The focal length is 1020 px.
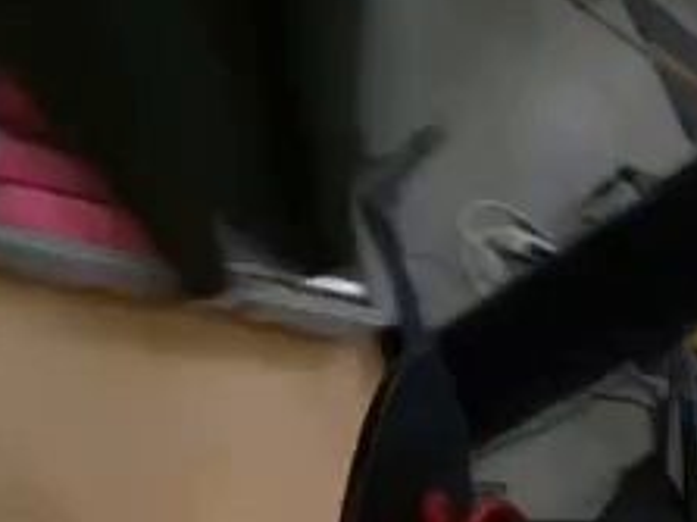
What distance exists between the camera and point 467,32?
111.21 inches

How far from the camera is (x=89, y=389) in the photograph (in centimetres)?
39.6

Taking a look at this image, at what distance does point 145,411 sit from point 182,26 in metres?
0.311

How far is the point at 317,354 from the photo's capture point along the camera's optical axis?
489 mm

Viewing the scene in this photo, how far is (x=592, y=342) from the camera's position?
992 millimetres

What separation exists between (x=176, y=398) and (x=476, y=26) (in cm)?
260.7

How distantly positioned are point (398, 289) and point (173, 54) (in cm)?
41.6

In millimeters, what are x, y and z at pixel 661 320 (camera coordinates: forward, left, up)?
(953, -304, -56)

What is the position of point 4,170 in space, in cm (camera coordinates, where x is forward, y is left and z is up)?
(39.9, 11.7, 3.1)

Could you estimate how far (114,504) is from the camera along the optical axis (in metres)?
0.376

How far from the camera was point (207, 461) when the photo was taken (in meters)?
0.413

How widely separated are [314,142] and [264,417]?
0.338 m

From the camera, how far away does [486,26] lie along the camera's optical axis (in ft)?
9.672

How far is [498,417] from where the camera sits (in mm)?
1078

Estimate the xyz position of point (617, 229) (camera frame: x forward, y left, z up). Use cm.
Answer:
(97.5, -26.4, 3.2)

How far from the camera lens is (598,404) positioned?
7.527 ft
